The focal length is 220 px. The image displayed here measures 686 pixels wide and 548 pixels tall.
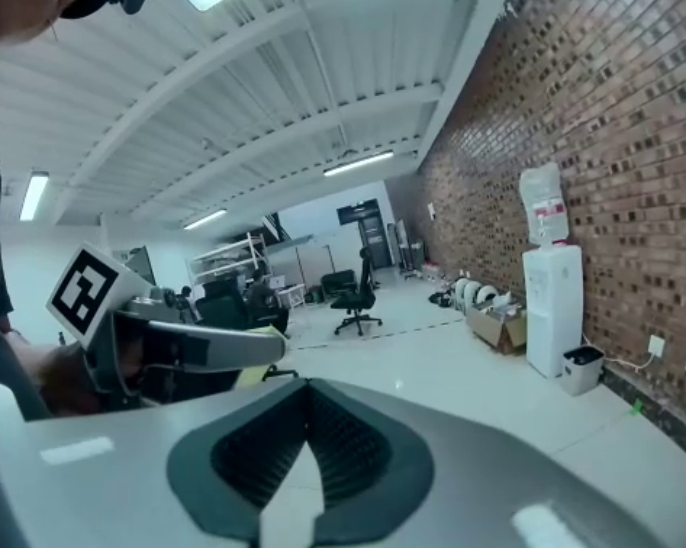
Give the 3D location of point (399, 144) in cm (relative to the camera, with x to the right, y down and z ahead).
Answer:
(108.9, -235.9, 368.3)

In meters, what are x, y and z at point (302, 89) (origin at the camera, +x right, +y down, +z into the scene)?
(-0.360, -1.910, 1.831)

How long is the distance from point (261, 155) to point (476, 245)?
3254 mm

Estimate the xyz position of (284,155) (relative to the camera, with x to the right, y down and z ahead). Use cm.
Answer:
(-89.4, -191.1, 318.5)

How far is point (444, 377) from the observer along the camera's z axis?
1.573 metres

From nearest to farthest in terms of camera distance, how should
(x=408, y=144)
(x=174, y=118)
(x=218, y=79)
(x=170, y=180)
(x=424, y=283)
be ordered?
(x=218, y=79) → (x=174, y=118) → (x=170, y=180) → (x=408, y=144) → (x=424, y=283)

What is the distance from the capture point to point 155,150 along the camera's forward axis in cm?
182.6

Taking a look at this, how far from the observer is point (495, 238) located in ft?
6.883

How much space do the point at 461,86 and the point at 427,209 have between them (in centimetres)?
268.4

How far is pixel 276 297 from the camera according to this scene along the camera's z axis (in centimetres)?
316.8

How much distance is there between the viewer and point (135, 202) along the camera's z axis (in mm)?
2685

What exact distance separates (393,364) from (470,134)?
2.416 m

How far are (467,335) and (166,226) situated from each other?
5725mm

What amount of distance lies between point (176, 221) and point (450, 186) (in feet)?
18.460

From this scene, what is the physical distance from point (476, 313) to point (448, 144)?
2084 millimetres

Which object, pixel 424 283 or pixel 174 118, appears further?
pixel 424 283

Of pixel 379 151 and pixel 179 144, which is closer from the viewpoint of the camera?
pixel 179 144

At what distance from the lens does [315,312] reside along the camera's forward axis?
4452mm

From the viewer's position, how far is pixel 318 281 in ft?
17.743

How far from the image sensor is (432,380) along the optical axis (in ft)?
5.199

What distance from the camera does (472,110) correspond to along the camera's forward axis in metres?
1.724

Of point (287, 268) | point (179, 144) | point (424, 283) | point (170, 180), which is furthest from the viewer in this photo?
point (287, 268)

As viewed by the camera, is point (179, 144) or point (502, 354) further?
point (179, 144)
